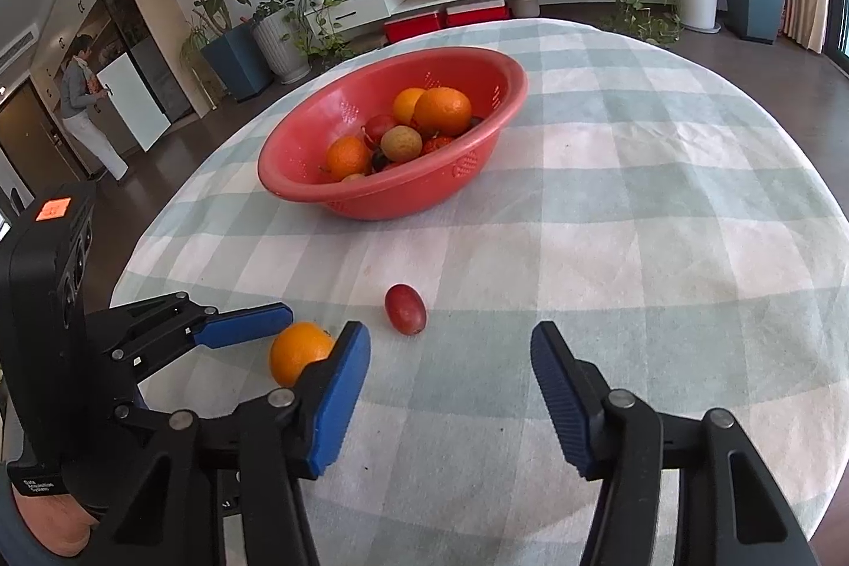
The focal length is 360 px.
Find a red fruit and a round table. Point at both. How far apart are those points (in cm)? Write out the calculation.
Red fruit: at (407, 309), depth ≈ 17.4 cm
Round table: at (683, 211), depth ≈ 18.0 cm
Gap in the image plane ≈ 16.6 cm
Depth gap = 18.0 - 17.4 = 0.6 cm
Distance = sqrt(gap in the image plane^2 + depth gap^2) = sqrt(16.6^2 + 0.6^2) = 16.6 cm
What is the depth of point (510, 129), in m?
0.274
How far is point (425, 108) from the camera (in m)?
0.226
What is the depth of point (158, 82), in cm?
224.6
